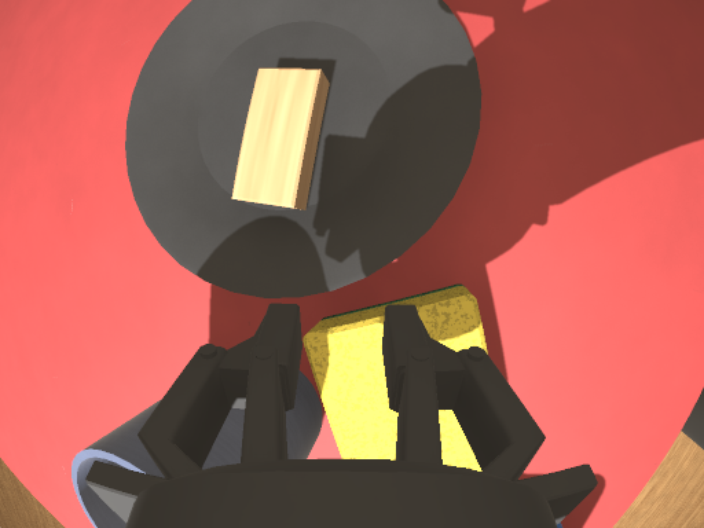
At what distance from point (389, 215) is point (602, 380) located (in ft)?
0.476

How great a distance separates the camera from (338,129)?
0.161m

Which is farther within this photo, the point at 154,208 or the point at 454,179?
the point at 154,208

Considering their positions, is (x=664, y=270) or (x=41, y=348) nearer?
(x=664, y=270)

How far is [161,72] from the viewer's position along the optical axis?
0.529 ft

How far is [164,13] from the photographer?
0.176m

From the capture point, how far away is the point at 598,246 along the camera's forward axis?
0.148 m

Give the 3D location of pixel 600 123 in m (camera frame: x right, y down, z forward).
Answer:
(0.126, -0.072, 0.142)

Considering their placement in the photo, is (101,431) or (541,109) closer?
(541,109)

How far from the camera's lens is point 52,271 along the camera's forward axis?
0.688 ft

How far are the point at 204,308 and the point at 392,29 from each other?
0.176 meters

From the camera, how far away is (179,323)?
0.623ft

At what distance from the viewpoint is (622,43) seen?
0.435 feet

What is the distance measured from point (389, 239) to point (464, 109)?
0.064 meters

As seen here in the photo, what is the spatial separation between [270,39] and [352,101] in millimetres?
62

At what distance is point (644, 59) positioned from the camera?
131mm

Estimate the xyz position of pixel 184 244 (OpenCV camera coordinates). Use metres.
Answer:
(-0.083, -0.010, 0.164)
